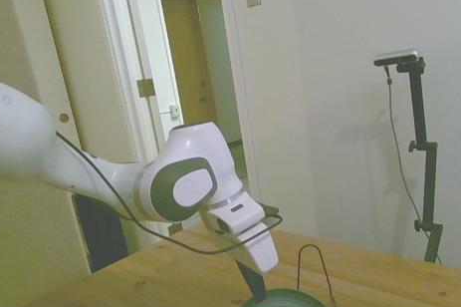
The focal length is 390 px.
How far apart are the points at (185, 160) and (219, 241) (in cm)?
22.3
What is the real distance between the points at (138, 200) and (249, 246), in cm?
17.8
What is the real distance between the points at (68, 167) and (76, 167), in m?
0.012
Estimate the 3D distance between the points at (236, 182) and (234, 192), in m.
0.019
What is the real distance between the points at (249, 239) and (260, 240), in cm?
1.8
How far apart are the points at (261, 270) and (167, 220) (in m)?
0.167
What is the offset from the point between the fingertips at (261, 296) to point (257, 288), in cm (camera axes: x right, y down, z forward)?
-0.7, -2.2, -2.2
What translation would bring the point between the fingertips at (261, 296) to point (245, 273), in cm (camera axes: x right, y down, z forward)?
-2.9, -4.8, -2.0
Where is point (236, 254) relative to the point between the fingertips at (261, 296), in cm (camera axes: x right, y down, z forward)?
-4.2, -9.0, -5.2
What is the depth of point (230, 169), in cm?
63.3
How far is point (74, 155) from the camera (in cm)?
55.8
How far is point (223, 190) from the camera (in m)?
0.626
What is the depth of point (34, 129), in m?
0.422
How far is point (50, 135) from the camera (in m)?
0.449
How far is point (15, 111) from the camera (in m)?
0.408
